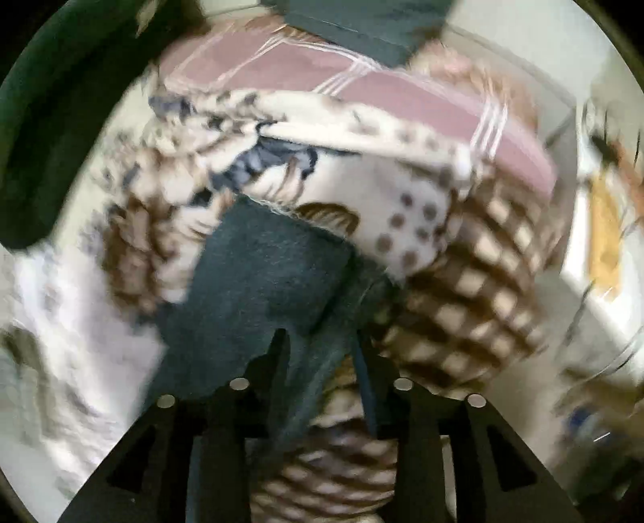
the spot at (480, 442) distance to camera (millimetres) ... 41
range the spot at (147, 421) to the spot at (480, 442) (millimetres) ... 90
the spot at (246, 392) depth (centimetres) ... 6.3
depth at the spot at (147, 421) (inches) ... 1.8
